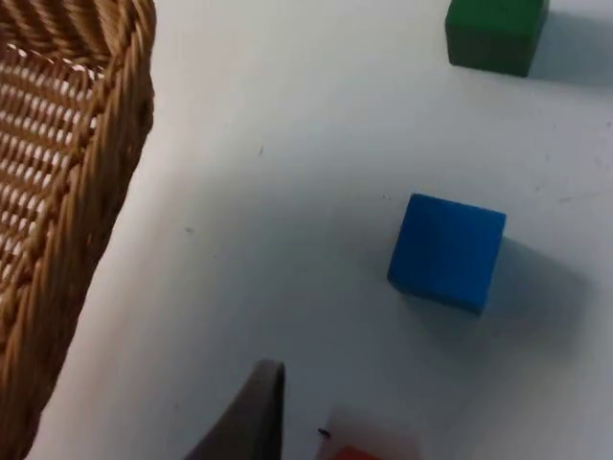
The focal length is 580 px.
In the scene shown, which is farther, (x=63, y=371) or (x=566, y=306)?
(x=63, y=371)

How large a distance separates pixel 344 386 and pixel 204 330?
10.2cm

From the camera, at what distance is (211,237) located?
40.7 cm

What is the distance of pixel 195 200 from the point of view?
0.418m

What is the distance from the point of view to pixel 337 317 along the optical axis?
0.368 m

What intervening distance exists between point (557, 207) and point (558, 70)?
0.297 ft

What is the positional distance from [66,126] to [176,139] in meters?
0.107

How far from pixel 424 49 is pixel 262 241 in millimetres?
170

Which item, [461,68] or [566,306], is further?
[461,68]

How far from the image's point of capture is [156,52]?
0.461m

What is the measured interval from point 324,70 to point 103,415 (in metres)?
0.282

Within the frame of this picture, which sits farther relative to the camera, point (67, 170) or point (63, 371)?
point (63, 371)

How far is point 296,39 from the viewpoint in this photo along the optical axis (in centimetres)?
42.9

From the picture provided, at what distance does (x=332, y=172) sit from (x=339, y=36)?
0.338 ft

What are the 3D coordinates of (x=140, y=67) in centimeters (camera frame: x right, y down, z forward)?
(-7.2, -7.8, 25.6)

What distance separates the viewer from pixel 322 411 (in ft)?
1.168

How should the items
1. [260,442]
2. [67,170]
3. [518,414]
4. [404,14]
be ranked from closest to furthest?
[260,442] < [67,170] < [518,414] < [404,14]

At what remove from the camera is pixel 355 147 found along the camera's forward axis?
1.290ft

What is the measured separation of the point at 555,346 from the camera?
1.077 ft

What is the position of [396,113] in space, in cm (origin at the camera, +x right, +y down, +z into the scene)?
(6.0, -8.9, 39.2)

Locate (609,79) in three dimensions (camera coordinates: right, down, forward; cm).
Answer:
(18.5, -10.2, 35.8)

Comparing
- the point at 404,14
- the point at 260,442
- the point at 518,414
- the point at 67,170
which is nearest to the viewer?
the point at 260,442

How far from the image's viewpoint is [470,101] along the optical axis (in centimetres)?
37.9
